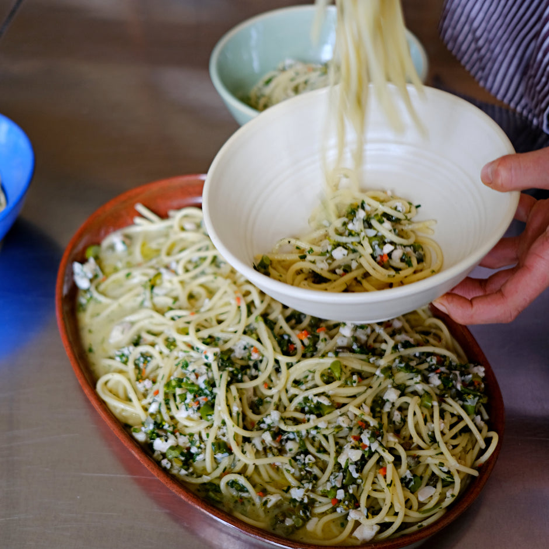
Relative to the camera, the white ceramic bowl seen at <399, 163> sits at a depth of 23 inches.
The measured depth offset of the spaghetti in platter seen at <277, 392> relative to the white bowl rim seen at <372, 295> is 5 inches.
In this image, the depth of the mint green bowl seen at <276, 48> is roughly 32 inches.
